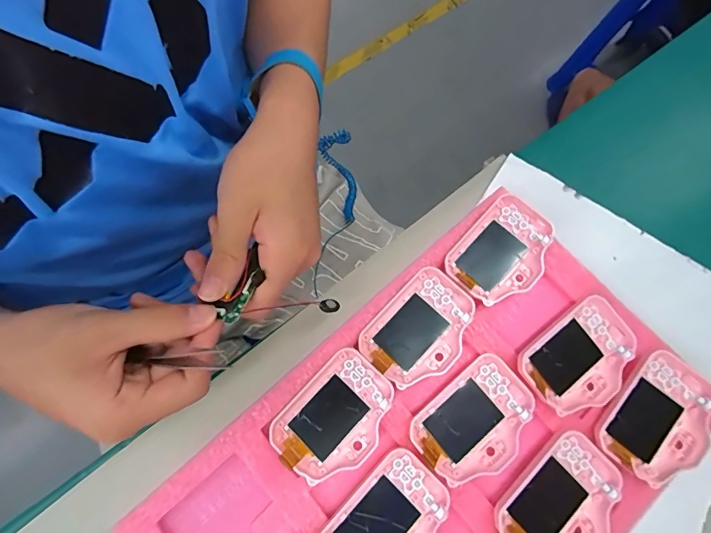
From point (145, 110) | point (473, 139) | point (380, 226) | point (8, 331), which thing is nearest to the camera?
point (8, 331)

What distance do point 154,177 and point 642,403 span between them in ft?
1.250

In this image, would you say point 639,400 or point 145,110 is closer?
point 145,110

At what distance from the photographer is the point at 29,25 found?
198 millimetres

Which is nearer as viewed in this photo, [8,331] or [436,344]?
[8,331]

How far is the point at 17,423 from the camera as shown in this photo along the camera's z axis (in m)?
0.999

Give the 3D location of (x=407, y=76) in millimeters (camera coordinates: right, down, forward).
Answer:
(187, -674, 1502)

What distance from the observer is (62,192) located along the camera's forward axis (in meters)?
0.261

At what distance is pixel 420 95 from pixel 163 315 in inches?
56.57

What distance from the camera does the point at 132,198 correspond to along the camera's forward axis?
0.994 feet

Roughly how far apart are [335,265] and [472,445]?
259mm

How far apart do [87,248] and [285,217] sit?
15.9 cm

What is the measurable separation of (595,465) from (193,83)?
378 millimetres

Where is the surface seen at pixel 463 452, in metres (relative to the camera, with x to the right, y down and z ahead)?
(0.074, 0.127, 0.287)

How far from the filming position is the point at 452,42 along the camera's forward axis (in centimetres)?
144.2

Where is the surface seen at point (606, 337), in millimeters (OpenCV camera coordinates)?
(186, 52, 309)

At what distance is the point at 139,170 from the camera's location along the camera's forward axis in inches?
11.39

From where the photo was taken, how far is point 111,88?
244 millimetres

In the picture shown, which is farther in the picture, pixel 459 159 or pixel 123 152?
pixel 459 159

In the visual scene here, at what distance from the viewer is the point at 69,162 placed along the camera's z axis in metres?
0.250

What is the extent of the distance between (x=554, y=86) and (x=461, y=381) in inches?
46.35

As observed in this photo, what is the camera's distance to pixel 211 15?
0.861 feet

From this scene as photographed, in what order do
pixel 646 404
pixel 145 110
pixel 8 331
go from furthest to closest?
pixel 646 404 > pixel 145 110 > pixel 8 331
